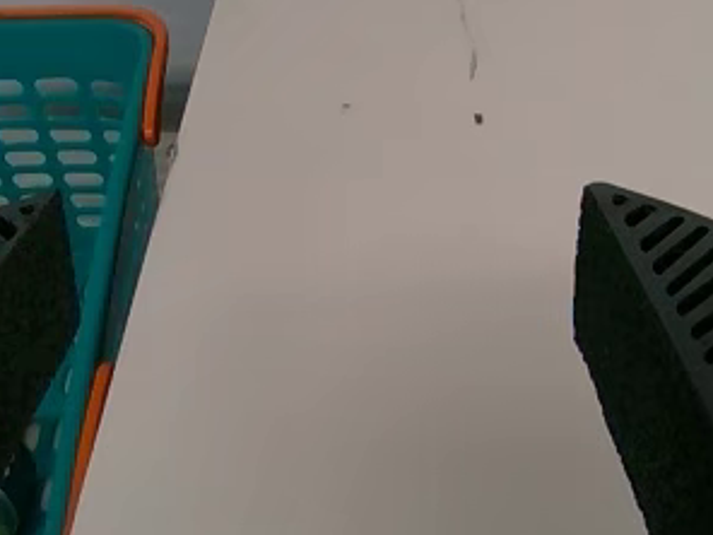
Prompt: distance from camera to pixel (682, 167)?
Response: 38.5 cm

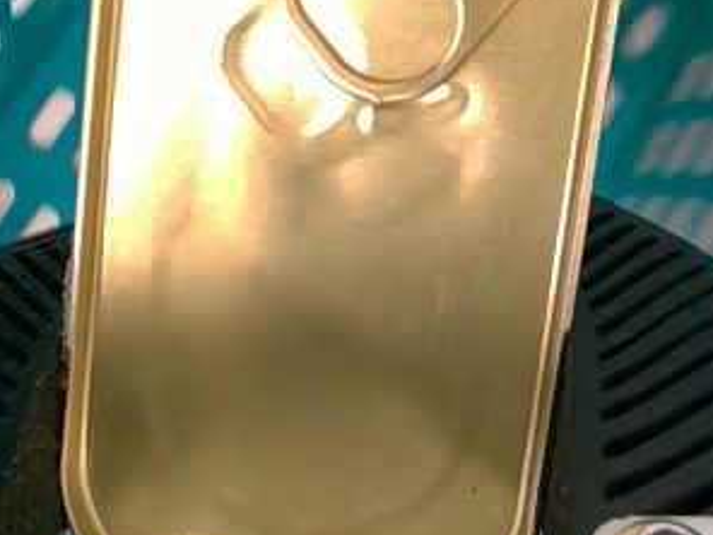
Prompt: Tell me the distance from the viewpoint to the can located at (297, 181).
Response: 9.8 cm

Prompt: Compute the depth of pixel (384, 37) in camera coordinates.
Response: 9.6 cm

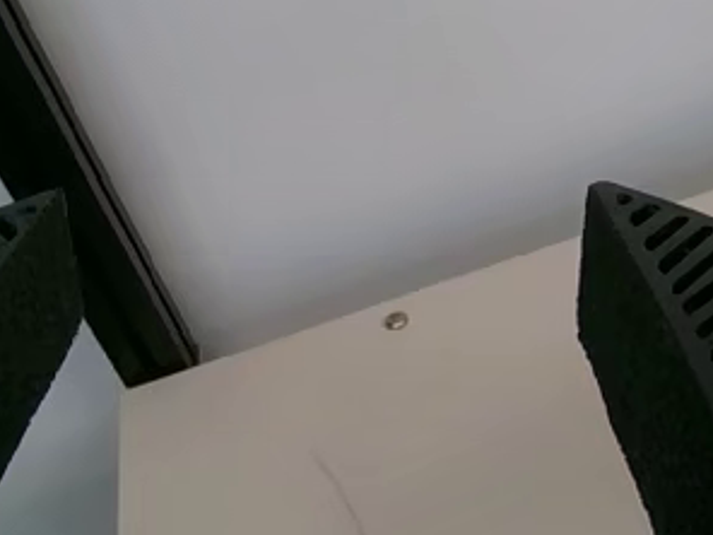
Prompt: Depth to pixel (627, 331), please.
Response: 11.5 cm

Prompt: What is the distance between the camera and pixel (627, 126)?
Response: 58.8 cm

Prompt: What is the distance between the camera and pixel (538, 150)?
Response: 58.8 cm

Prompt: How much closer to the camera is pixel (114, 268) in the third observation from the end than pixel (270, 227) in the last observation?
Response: 19.6 cm

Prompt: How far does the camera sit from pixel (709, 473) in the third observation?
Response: 9.0 cm

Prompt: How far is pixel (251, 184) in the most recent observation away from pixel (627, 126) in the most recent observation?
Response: 23.9 cm

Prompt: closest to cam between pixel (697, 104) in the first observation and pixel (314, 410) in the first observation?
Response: pixel (314, 410) in the first observation

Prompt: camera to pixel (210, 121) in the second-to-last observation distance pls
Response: 9.8 cm

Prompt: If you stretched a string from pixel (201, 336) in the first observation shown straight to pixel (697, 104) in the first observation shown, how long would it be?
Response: 23.6 cm

